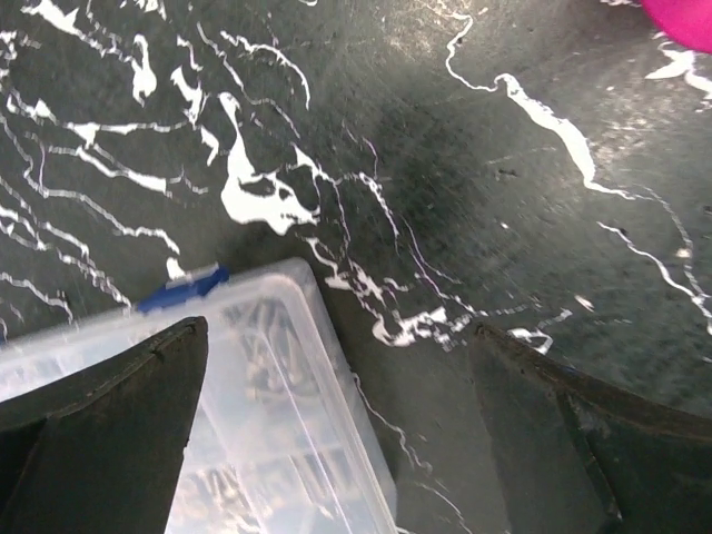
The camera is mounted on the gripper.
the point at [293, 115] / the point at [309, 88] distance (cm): 1.1
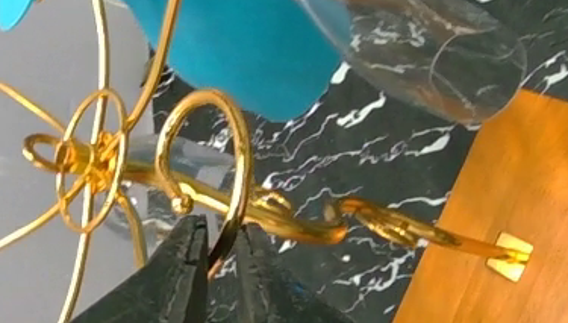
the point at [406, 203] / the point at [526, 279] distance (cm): 12.1
